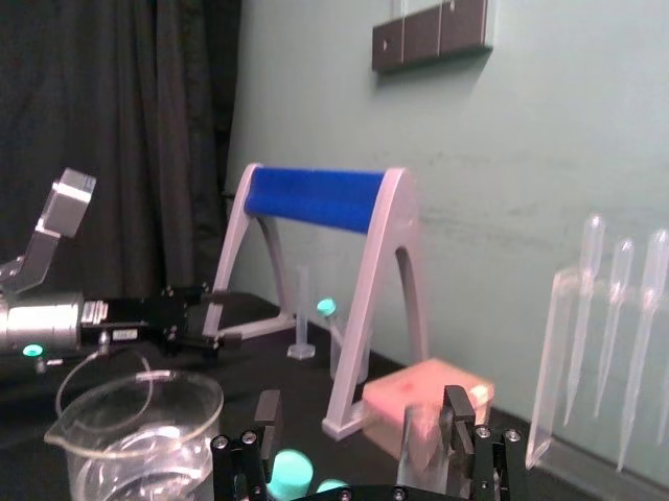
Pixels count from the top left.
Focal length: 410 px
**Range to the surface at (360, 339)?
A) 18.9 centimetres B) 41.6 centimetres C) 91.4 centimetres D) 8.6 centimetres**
B)

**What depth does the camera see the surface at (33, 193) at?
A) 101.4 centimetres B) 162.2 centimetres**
A)

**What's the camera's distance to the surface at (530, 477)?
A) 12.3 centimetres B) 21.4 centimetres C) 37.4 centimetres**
C)

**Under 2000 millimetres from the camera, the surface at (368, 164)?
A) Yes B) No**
A)

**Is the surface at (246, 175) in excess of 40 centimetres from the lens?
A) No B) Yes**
B)

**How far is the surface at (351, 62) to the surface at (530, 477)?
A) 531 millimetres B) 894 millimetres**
B)

